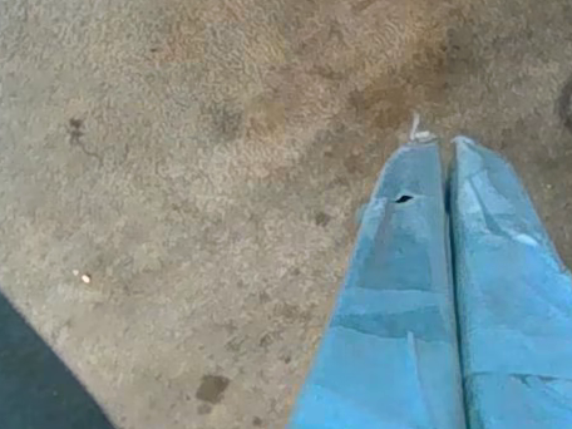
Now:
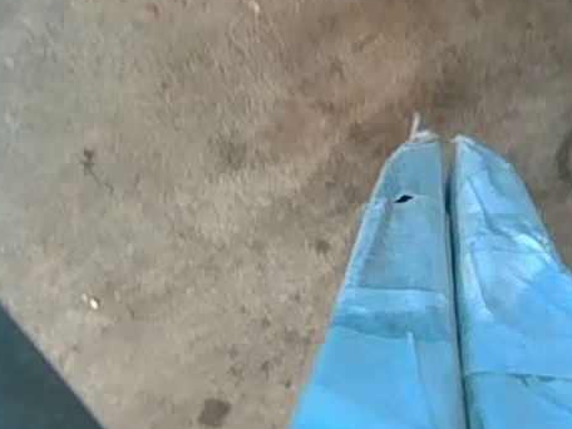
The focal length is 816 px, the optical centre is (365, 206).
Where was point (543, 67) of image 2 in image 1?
[555, 29]
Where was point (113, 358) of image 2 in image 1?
[107, 333]
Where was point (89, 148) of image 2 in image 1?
[76, 117]
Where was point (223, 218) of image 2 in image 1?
[218, 190]
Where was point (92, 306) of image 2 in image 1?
[83, 281]
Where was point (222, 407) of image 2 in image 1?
[220, 382]
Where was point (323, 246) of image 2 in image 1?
[322, 218]
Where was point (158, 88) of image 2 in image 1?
[147, 53]
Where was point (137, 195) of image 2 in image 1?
[127, 166]
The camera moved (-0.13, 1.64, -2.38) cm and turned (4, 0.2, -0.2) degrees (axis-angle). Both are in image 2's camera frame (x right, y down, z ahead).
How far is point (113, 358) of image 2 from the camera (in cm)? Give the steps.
Match in image 1: (107, 333)
Lens distortion: small
With the camera's turn undone = (107, 333) rotated by (-4, -0.2, 0.2) degrees = (100, 391)
Disparity in y = 391 − 358 = 33 px
Pixels from centre = 391 − 206 = 185 px
Depth = (focal length × move down − pixels from centre × move ahead) ÷ disparity = (816 × 1.64 − 185 × (-2.38)) ÷ 33 = (1338.24 − (-440.3)) ÷ 33 = 1778.54 ÷ 33 = 53.9 cm
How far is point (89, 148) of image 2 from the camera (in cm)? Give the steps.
Match in image 1: (76, 117)
Lens distortion: small
With the camera's turn undone = (76, 117) rotated by (-4, -0.2, 0.2) degrees = (75, 173)
Disparity in y = 173 − 148 = 25 px
Pixels from centre = 173 − 206 = -33 px
Depth = (focal length × move down − pixels from centre × move ahead) ÷ disparity = (816 × 1.64 − (-33) × (-2.38)) ÷ 25 = (1338.24 − 78.54) ÷ 25 = 1259.7 ÷ 25 = 50.4 cm
